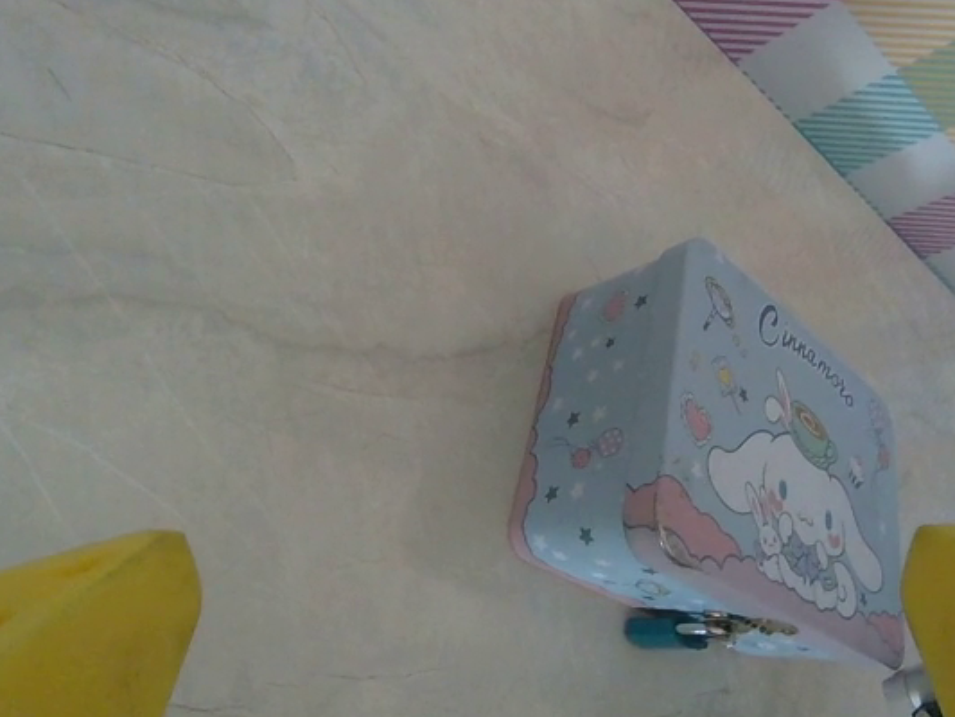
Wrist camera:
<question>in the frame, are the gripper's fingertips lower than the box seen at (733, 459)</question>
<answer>yes</answer>
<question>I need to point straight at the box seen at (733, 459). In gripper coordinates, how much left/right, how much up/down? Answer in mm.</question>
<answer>right 69 millimeters; down 93 millimeters</answer>
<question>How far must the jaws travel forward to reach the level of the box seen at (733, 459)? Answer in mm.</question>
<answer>roughly 137 millimeters</answer>
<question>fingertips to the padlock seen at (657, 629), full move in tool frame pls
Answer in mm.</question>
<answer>right 47 millimeters; down 177 millimeters; forward 132 millimeters</answer>
